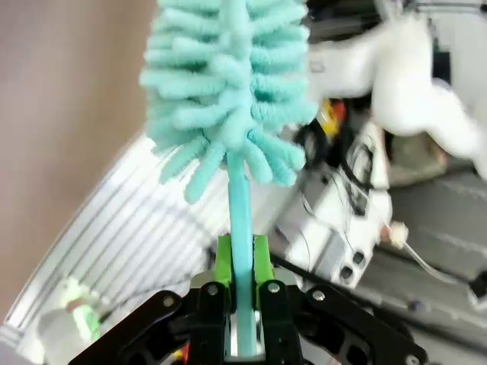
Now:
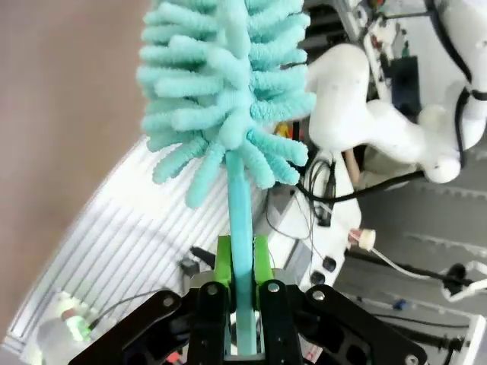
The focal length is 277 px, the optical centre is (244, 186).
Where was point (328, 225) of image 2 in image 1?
[362, 215]
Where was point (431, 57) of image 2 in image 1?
[461, 54]
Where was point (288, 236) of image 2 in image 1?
[323, 224]
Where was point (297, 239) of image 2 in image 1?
[331, 228]
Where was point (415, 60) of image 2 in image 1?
[447, 54]
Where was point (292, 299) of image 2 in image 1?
on the gripper
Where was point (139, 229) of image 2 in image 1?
[164, 208]
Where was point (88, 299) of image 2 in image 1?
[100, 286]
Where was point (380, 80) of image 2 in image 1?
hidden
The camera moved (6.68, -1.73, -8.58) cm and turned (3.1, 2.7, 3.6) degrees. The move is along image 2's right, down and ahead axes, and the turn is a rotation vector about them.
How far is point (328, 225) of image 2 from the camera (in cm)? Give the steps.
In image 1: (362, 215)
Lens distortion: too large to triangulate
Estimated depth ≈ 102.8 cm
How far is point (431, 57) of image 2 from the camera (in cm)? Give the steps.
In image 1: (461, 54)
Lens distortion: too large to triangulate
Estimated depth ≈ 242.3 cm
